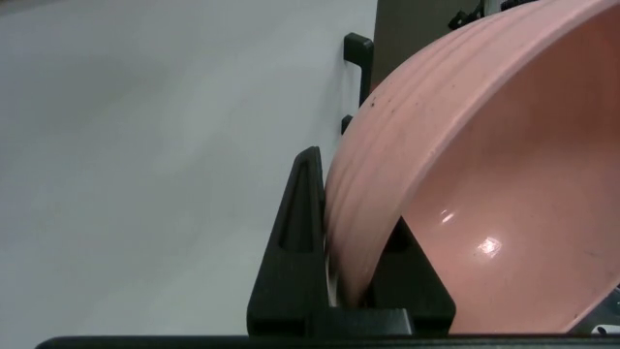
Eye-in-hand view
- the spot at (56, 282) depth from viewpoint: 0.151 meters
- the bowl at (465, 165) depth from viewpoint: 0.144 meters
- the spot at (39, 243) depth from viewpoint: 0.136 meters
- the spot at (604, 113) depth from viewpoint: 0.121 meters
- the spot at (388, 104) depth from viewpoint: 0.082 meters
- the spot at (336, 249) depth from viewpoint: 0.081 meters
